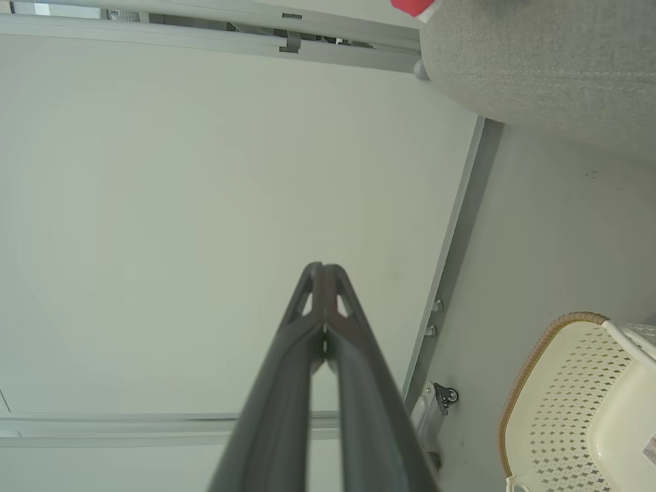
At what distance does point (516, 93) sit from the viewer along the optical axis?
0.267 m

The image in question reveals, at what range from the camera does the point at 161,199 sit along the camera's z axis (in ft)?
2.310

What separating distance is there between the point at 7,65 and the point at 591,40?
0.848m

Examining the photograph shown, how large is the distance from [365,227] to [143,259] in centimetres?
52.2

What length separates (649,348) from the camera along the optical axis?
0.320 meters

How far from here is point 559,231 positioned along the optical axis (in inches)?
23.35

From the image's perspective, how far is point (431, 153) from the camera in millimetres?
734

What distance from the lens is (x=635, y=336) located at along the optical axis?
0.331 metres

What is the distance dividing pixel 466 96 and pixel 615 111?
189mm

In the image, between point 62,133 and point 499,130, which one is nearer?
point 62,133

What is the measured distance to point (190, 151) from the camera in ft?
2.202

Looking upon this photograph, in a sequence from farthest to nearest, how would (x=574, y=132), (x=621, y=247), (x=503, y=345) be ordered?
(x=503, y=345)
(x=621, y=247)
(x=574, y=132)

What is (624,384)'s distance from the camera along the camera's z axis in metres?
0.449

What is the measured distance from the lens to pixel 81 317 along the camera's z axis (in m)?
0.799

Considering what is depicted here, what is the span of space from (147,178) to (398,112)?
0.537 metres

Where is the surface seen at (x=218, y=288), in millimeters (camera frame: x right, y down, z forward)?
(-270, 104, 813)

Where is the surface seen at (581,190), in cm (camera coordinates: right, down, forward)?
(41.2, -9.1, 55.5)

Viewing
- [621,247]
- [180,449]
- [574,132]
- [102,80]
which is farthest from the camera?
[180,449]

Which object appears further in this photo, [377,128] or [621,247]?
[377,128]

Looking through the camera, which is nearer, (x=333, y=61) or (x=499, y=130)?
(x=333, y=61)

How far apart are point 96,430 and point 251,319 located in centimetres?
59.1

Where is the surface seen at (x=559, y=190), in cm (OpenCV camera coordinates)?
(40.5, -9.6, 59.6)

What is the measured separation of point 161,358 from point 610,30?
101.7cm
